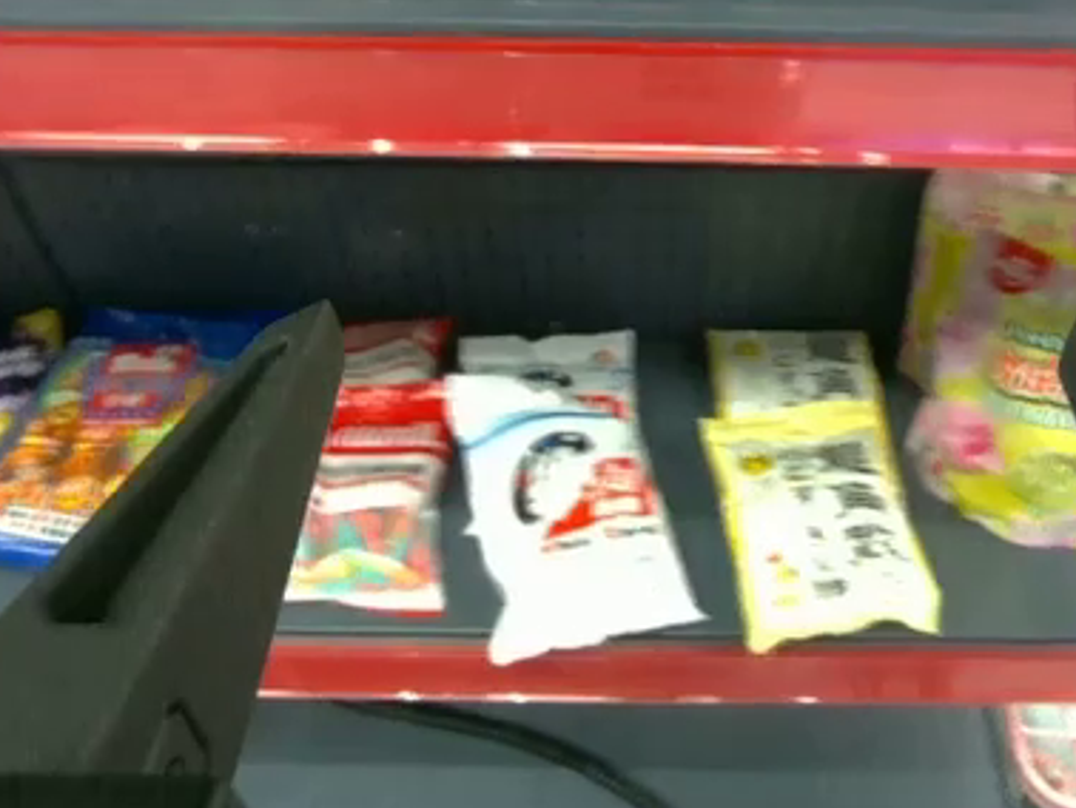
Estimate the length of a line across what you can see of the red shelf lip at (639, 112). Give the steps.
True size ≈ 3.5 cm
Edges: (639, 161), (641, 42)
Apparent size = √((641 − 639)² + (161 − 42)²) = 119 px
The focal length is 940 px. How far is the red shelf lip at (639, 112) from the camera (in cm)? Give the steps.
Depth = focal length × true size / apparent size = 940 × 3.5 / 119 = 27.6 cm
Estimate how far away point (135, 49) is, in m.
0.287
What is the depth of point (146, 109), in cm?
29.2
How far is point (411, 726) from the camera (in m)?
0.831
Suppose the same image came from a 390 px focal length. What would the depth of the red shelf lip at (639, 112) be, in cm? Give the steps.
Depth = focal length × true size / apparent size = 390 × 3.5 / 119 = 11.5 cm
